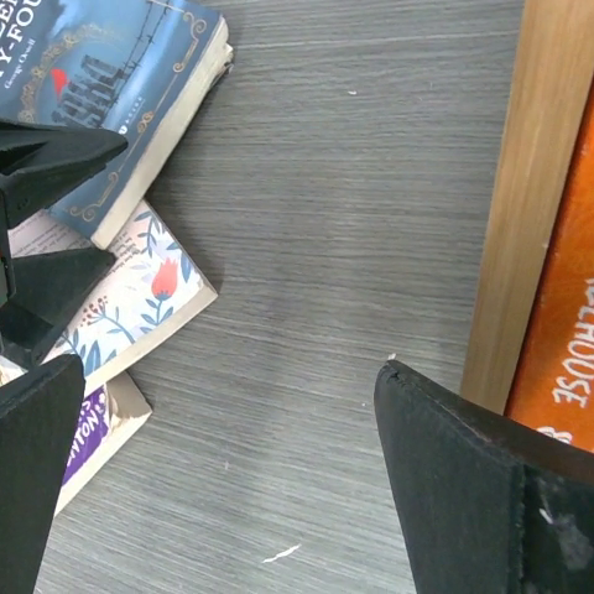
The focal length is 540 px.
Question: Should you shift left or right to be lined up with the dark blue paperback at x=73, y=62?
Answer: left

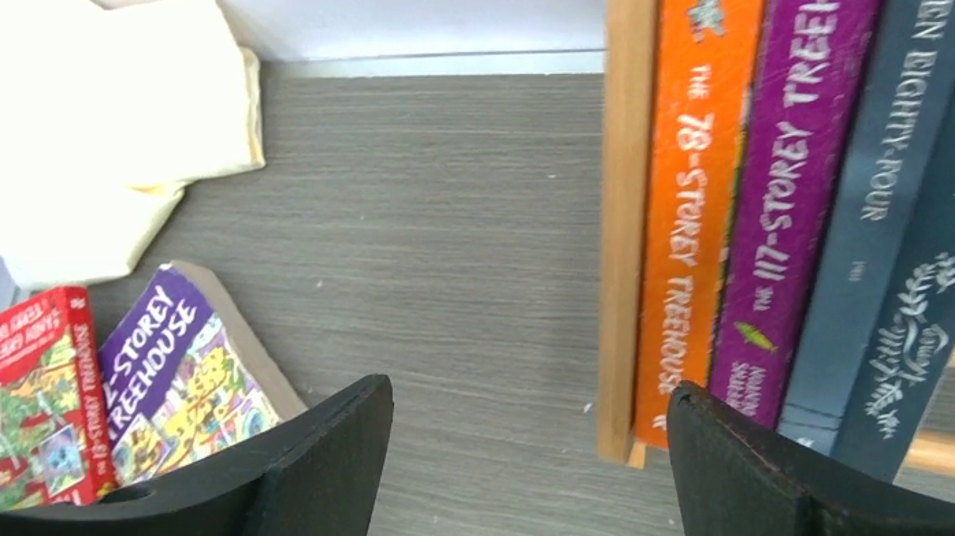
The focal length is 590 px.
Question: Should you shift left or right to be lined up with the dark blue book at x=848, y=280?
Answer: right

